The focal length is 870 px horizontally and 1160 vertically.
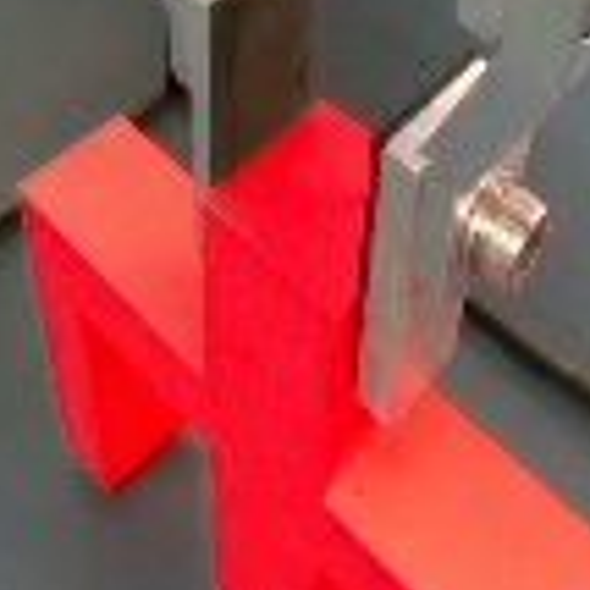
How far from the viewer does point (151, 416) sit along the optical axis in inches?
9.27

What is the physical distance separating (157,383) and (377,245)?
7.6cm

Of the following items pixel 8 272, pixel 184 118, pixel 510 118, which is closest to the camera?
pixel 510 118

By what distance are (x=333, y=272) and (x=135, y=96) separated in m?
0.210

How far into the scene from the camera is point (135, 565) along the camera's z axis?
0.226 metres

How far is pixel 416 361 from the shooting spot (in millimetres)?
137

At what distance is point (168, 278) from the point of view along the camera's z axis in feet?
0.606

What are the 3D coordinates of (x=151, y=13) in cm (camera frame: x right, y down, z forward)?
(-5.4, -7.8, 33.7)

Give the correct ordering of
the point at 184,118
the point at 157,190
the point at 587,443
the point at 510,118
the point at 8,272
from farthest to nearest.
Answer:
the point at 184,118 → the point at 8,272 → the point at 587,443 → the point at 157,190 → the point at 510,118

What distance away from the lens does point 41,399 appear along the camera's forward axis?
258 millimetres

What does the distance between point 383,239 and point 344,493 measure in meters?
0.046

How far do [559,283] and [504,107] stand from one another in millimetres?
167

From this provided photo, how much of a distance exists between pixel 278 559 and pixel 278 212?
6.0 cm

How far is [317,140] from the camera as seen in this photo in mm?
157

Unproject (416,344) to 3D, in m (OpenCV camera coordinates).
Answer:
(0.019, 0.006, 0.135)

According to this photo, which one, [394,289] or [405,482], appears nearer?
[394,289]

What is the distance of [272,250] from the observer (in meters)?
0.141

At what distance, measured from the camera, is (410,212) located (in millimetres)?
117

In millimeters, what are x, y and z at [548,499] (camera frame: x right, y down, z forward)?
(46, 28, 156)

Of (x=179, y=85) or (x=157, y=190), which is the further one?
(x=179, y=85)

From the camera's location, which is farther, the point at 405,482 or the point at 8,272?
the point at 8,272

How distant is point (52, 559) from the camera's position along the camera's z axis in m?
0.226

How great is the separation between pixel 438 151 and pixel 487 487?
0.060 metres
